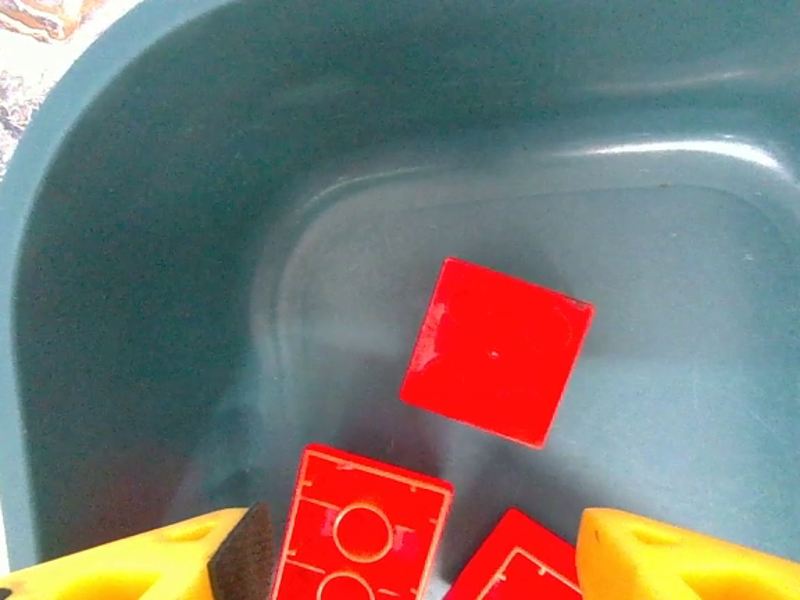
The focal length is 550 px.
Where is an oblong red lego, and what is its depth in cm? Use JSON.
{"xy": [357, 557], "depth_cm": 11.5}
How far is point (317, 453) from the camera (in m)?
0.11
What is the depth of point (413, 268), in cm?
12.7
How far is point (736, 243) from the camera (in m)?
0.12
